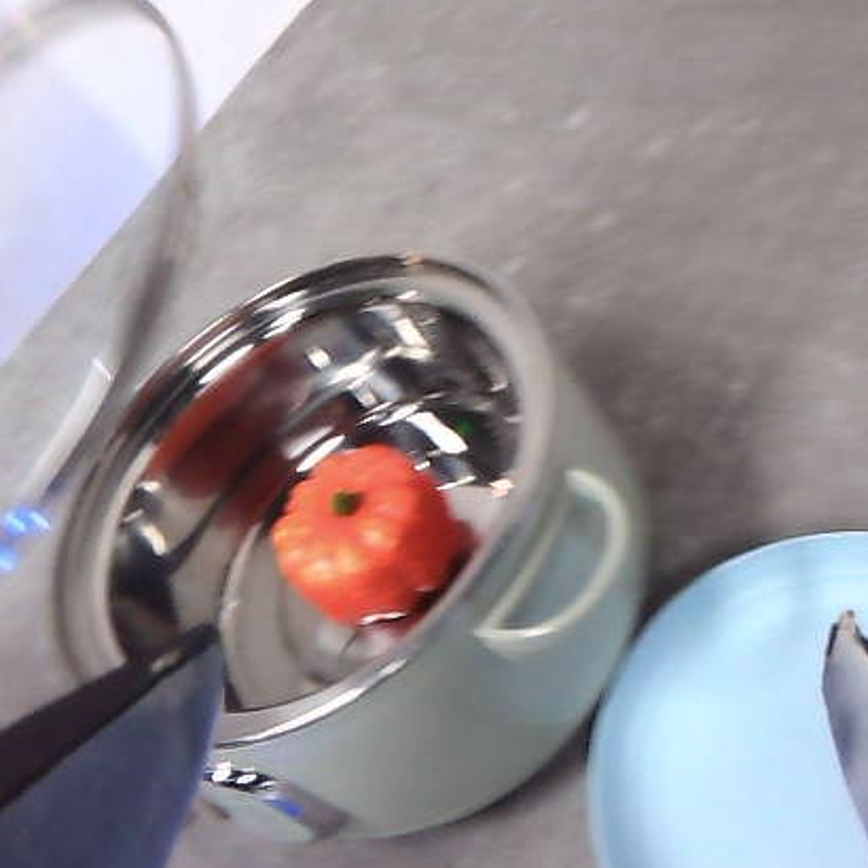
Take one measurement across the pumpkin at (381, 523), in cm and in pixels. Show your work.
Physical size ≈ 7.6 cm
Opposite edges: (304, 601), (430, 475)
Apparent size = √((430 - 304)² + (601 - 475)²) = 178 px
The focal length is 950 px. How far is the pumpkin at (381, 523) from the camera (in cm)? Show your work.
Depth = focal length · physical size / apparent size = 950 · 7.6 / 178 = 40.6 cm
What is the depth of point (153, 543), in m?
0.434
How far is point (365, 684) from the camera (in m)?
0.318
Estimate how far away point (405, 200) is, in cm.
70.4
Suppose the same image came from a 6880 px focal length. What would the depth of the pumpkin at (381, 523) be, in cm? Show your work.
Depth = focal length · physical size / apparent size = 6880 · 7.6 / 178 = 293.8 cm
